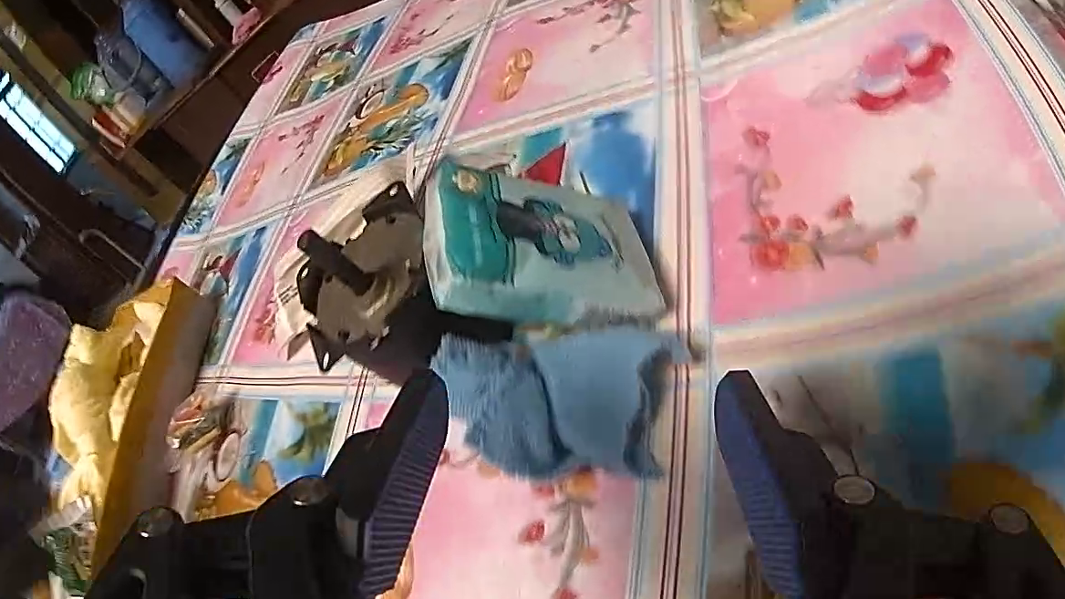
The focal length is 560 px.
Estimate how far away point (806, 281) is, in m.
0.174
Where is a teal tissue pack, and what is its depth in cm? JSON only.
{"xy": [532, 246], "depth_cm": 17.0}
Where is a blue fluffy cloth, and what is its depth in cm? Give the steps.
Location: (560, 410)
Opposite edges: (559, 336), (563, 476)
Span in the image = sqrt((563 - 559)**2 + (476 - 336)**2) = 140 px
Actual span ~ 4.5 cm
Distance = focal length * actual span / span in the image = 560 * 4.5 / 140 = 18.0 cm
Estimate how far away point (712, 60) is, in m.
0.263
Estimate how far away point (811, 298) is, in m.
0.169
